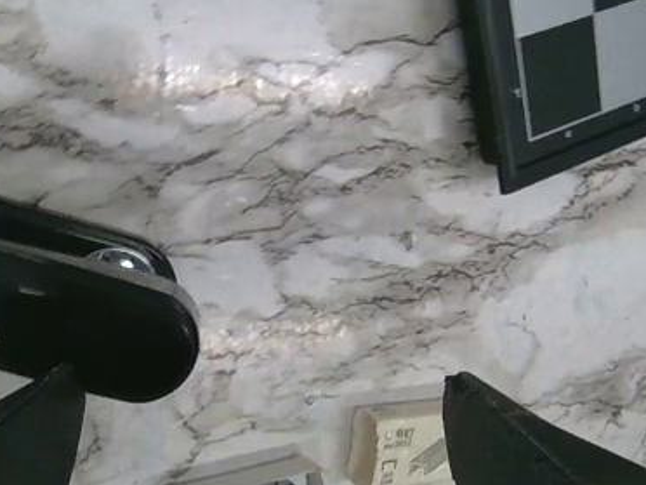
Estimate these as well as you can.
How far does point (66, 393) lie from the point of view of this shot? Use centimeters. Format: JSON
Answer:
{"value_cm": 13.4}
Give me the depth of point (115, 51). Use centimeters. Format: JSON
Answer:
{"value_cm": 20.2}
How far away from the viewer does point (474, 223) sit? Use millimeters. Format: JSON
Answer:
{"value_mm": 273}
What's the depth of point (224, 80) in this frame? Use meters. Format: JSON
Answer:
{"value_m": 0.218}
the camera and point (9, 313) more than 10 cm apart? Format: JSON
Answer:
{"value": true}
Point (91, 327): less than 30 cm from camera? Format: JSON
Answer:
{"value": true}
